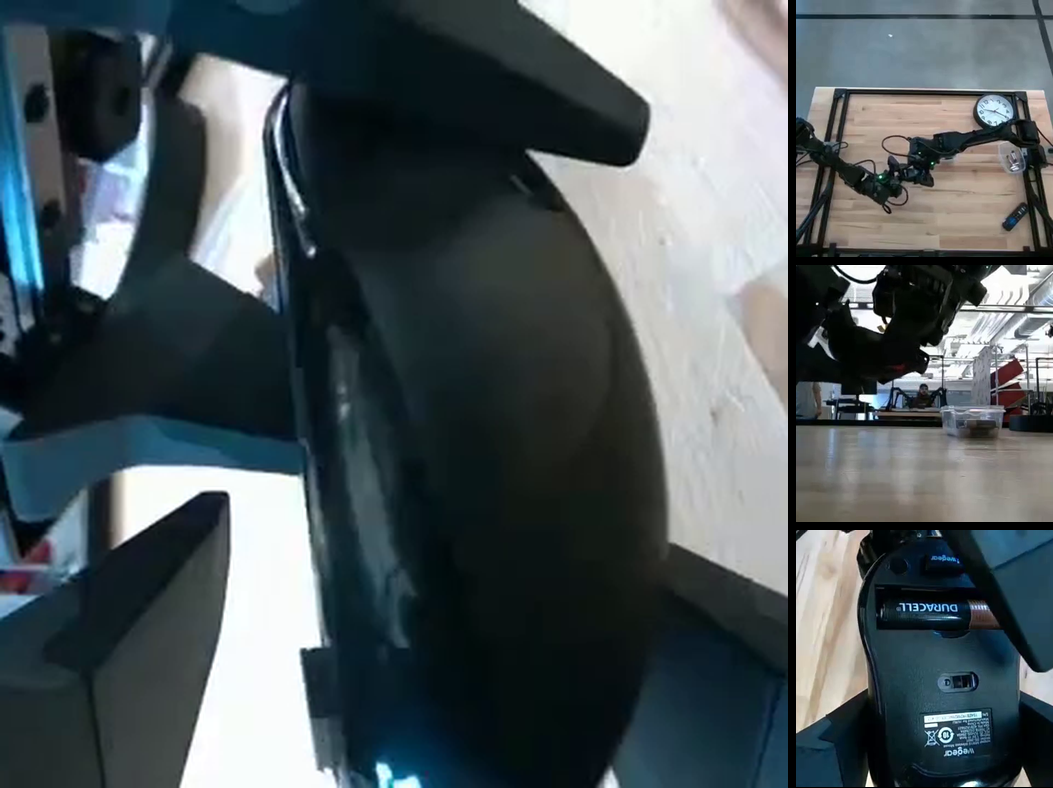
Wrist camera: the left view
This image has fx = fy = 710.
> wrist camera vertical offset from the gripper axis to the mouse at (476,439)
3 cm up.
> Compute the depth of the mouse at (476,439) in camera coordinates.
6 cm.
